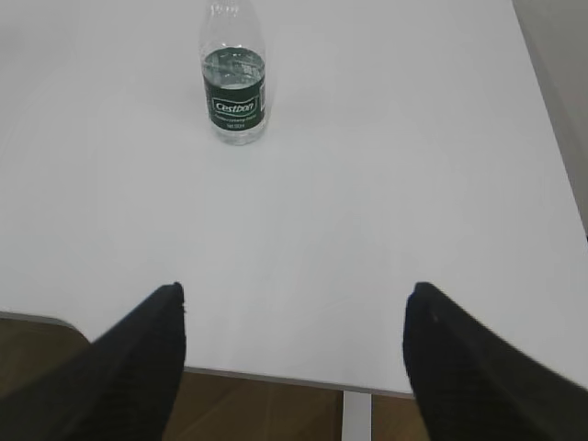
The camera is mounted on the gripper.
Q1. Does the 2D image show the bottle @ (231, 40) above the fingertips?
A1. Yep.

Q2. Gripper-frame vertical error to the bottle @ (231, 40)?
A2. Shift 0.042 m up.

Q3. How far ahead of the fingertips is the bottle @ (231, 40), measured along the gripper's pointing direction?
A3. 0.285 m along the approach axis.

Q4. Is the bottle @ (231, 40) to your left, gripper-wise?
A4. Yep

